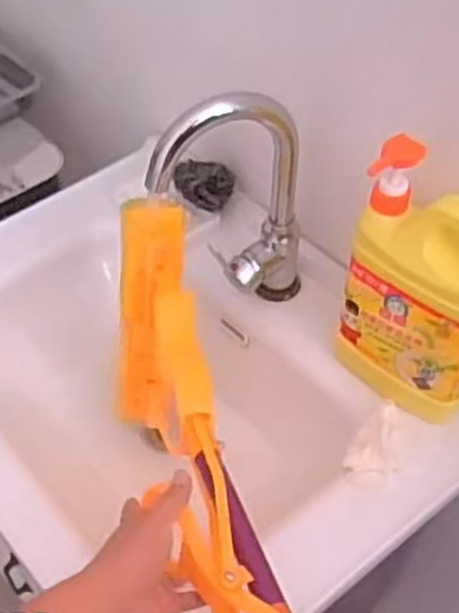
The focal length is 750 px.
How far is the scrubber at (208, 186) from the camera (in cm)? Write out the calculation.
Edge pixels: (173, 183), (235, 183)
True size ≈ 7.5 cm
Size in the image = 235 − 173 = 62 px
Depth = focal length × true size / size in the image = 750 × 7.5 / 62 = 90.7 cm
